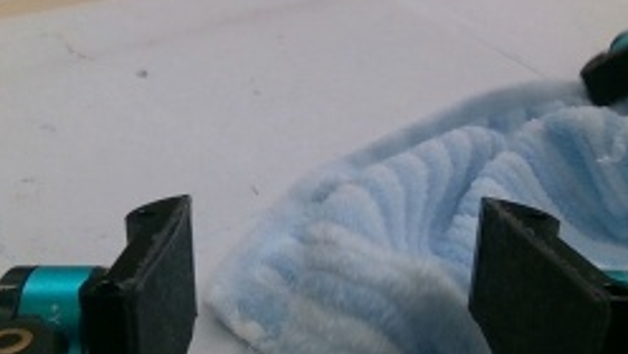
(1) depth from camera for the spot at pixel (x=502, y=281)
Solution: 0.094 metres
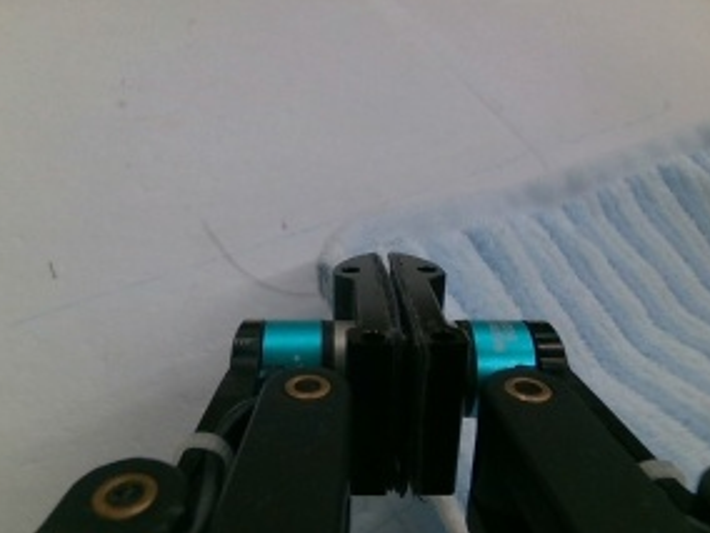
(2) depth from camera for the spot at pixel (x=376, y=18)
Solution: 0.269 metres
